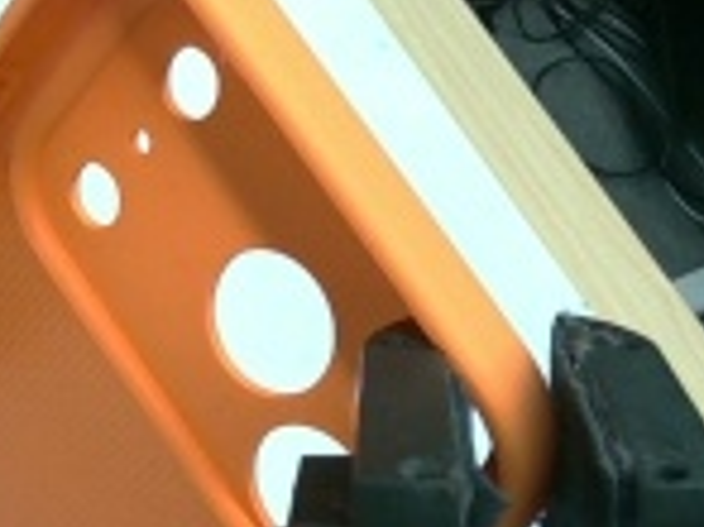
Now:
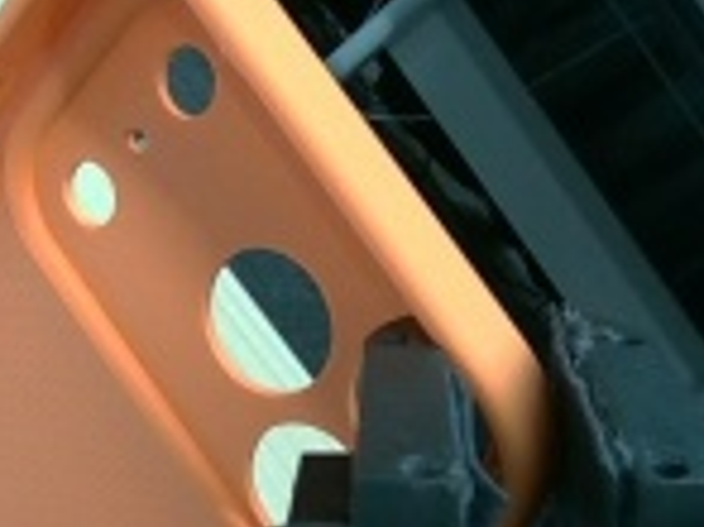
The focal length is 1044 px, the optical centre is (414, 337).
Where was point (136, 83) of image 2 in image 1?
moved
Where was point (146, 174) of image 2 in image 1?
moved
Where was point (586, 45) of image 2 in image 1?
out of view
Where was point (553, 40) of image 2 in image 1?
out of view
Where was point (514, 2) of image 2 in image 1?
out of view
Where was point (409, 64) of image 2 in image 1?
out of view
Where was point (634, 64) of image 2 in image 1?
out of view
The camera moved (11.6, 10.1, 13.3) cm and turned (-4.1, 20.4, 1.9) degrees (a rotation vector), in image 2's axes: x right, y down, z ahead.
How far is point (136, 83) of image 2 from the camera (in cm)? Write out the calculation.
In image 1: it moved, so can't triangulate
Estimated depth ≈ 9.9 cm
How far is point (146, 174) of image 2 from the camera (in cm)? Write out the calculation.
In image 1: it moved, so can't triangulate
Estimated depth ≈ 10.3 cm
